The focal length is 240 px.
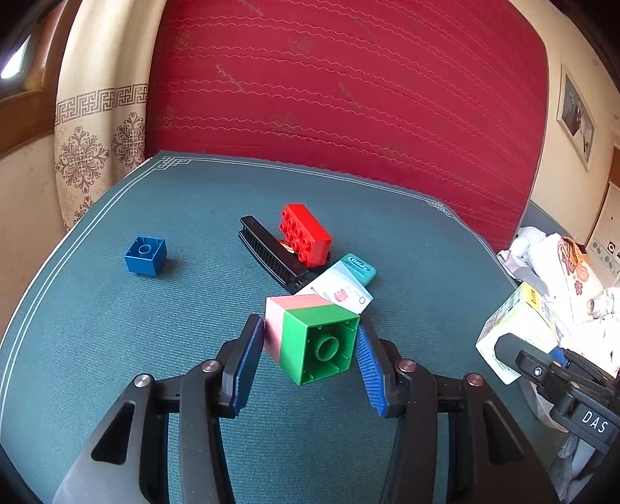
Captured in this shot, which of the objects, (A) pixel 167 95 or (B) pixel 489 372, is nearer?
(B) pixel 489 372

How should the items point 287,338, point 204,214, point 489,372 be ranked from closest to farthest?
point 287,338 < point 489,372 < point 204,214

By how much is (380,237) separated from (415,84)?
542 mm

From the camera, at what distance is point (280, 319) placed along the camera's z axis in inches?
4.21

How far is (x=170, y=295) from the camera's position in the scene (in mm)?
179

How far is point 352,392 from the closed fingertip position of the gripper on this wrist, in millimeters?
74

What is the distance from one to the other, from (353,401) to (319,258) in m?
0.125

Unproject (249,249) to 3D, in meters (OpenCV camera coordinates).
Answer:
(-0.057, -0.010, 0.241)

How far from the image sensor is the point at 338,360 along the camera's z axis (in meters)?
0.113

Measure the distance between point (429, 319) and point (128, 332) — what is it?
283mm

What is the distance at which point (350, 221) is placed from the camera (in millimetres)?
354

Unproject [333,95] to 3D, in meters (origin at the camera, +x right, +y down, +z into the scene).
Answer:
(0.071, -0.417, 0.501)

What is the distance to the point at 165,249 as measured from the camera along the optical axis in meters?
0.198

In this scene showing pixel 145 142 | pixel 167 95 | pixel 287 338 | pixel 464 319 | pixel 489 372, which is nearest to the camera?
pixel 287 338

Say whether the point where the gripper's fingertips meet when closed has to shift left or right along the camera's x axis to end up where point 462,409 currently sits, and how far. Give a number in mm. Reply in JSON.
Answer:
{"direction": "right", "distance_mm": 53}

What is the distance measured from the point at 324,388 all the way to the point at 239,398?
101 mm

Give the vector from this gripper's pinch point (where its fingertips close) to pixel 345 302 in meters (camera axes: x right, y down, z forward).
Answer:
(0.031, -0.001, 0.052)

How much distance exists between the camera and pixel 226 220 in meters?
0.283

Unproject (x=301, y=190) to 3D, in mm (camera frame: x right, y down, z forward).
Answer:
(-7, -119, 403)

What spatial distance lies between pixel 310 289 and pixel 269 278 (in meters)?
0.061

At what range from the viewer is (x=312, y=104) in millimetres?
507

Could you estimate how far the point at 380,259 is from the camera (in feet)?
0.960

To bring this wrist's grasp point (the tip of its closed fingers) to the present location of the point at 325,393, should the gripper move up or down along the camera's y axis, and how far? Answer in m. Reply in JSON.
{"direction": "down", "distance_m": 0.059}

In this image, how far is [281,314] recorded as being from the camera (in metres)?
0.107

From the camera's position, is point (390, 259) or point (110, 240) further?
point (390, 259)

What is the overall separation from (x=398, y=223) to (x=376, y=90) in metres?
0.408

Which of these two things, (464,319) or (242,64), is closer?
(464,319)
